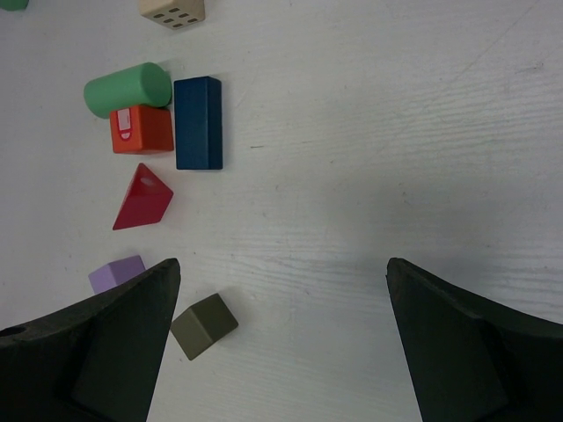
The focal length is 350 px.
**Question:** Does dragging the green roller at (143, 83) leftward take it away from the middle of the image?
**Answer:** yes

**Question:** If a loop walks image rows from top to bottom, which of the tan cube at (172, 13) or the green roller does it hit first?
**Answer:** the tan cube

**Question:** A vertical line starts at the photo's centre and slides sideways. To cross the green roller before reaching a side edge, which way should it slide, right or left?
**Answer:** left

